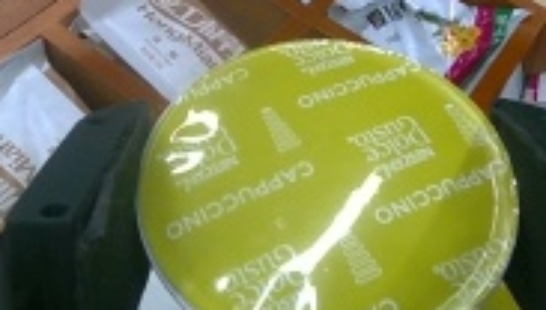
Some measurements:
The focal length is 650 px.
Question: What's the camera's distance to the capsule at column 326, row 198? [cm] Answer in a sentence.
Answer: The camera sees the capsule at column 326, row 198 at a depth of 9 centimetres.

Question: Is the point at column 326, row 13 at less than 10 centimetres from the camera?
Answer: nope

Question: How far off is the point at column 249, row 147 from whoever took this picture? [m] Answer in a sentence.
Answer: From the viewpoint of this photo, the point at column 249, row 147 is 0.09 metres away.

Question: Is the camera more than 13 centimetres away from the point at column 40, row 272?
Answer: nope

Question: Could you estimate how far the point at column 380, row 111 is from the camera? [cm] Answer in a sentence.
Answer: From the lens, the point at column 380, row 111 is about 10 centimetres away.

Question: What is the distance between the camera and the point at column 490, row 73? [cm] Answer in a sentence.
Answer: The estimated depth of the point at column 490, row 73 from the camera is 22 centimetres.

